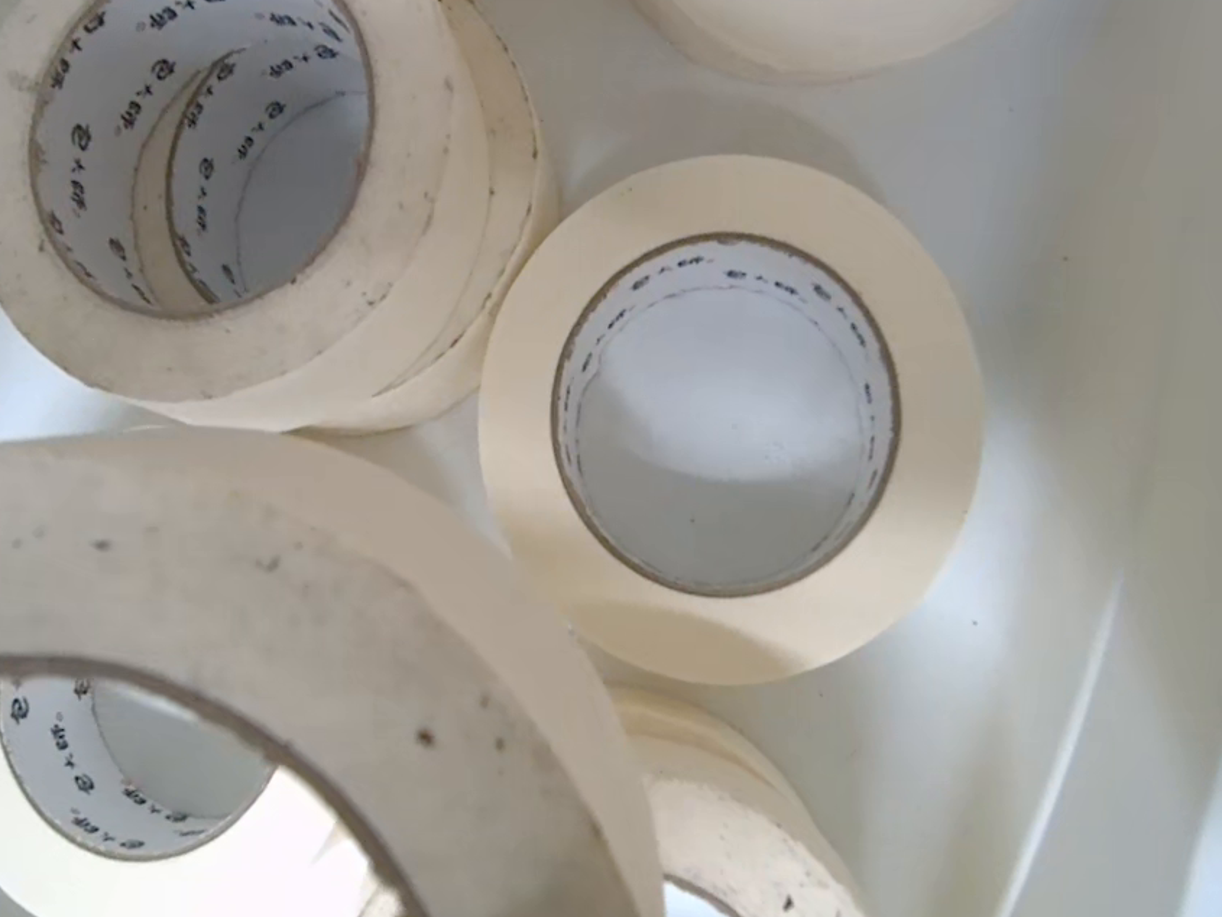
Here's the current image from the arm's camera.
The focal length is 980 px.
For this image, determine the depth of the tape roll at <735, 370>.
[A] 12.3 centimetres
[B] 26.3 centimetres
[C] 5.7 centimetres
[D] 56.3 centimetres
B

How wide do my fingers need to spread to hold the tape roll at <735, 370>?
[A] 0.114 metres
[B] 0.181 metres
A

